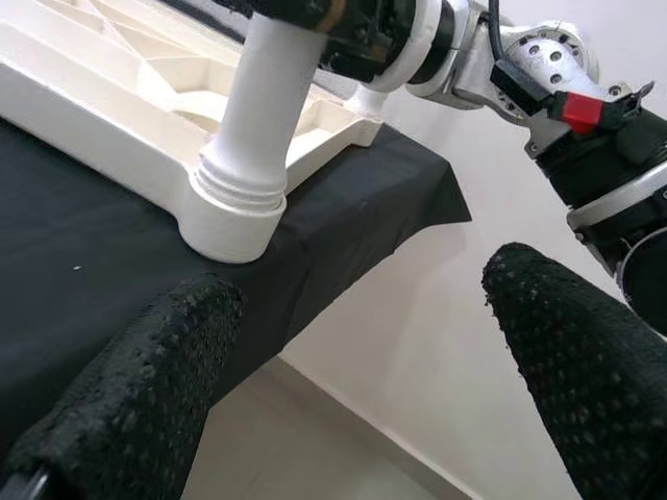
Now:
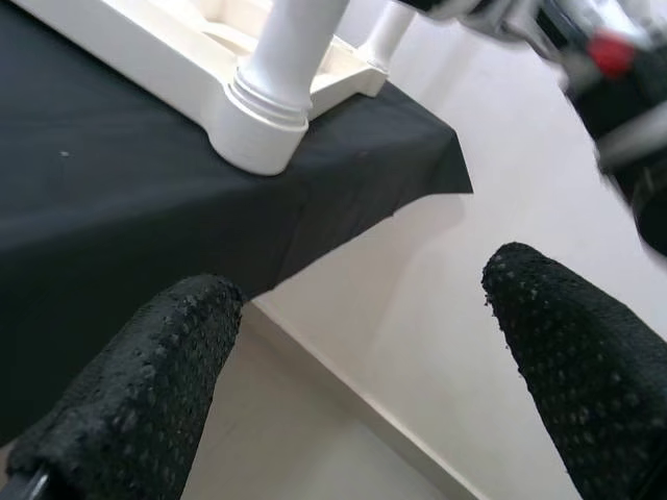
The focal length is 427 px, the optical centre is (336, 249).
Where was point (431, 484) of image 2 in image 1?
out of view
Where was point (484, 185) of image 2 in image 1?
[483, 214]
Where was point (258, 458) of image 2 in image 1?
out of view
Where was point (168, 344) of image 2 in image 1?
on the gripper
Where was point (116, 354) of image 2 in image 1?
on the gripper
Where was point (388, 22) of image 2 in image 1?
hidden
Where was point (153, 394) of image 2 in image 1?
on the gripper
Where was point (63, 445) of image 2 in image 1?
on the gripper
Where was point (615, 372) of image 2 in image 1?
on the gripper
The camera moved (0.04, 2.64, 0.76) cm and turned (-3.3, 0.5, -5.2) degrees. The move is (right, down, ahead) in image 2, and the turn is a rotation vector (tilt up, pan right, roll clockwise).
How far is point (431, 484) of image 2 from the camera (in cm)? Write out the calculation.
In image 1: out of view, so can't triangulate
Depth: about 96.2 cm
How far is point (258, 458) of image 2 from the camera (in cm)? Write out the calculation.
In image 1: out of view, so can't triangulate
Depth: about 81.1 cm
